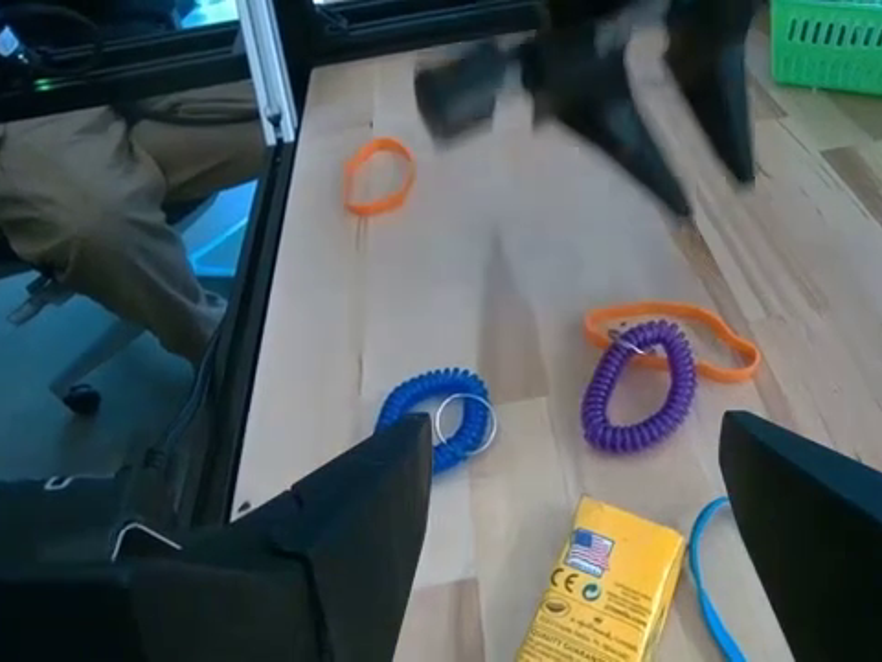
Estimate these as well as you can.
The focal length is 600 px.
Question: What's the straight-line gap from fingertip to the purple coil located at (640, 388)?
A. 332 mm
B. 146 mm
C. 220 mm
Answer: B.

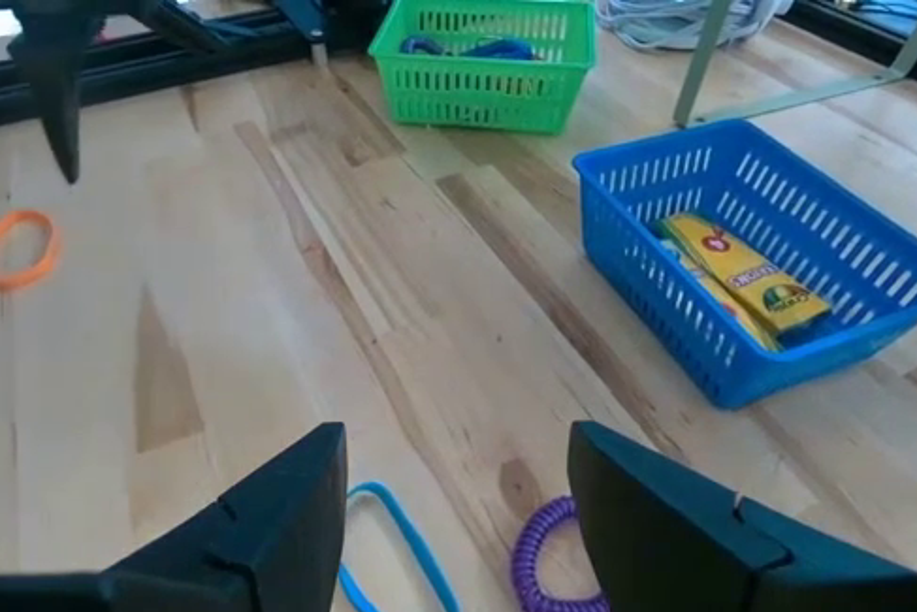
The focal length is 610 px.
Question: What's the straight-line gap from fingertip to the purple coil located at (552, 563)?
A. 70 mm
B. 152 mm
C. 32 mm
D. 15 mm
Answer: B.

